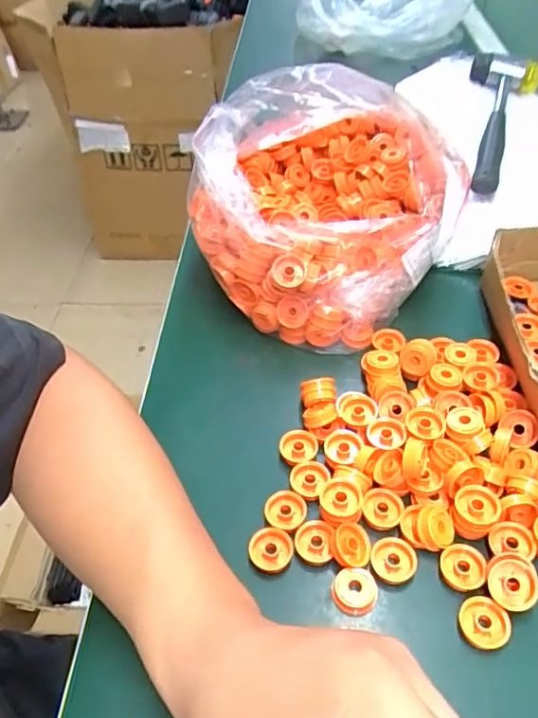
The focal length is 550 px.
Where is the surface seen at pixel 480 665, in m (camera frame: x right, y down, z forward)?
(0.116, 0.168, 0.304)

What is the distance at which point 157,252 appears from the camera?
179.6cm

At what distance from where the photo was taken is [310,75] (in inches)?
15.78

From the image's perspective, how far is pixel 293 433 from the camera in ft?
1.27

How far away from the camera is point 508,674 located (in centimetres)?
29.8

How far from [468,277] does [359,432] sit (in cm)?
20.3

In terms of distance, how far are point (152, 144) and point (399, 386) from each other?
1428 mm

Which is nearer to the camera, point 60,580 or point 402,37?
point 402,37

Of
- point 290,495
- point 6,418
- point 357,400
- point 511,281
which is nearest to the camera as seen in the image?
point 6,418

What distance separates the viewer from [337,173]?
1.729ft

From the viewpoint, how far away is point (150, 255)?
183.1 cm

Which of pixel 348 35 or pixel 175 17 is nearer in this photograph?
pixel 348 35

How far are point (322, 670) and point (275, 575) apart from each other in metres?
0.14

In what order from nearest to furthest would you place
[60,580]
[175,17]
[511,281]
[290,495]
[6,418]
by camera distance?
1. [6,418]
2. [290,495]
3. [511,281]
4. [60,580]
5. [175,17]

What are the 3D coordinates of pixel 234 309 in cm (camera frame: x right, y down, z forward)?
(-3.0, -4.3, 47.4)

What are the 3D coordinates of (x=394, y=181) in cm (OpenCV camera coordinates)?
(11.5, -16.2, 50.6)

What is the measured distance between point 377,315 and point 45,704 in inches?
15.32

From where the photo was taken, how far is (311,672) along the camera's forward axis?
19.5 cm

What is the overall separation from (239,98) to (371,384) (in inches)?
9.36

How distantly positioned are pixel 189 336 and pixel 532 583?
1.077ft

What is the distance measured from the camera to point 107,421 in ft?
1.14

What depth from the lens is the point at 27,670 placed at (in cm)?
43.1
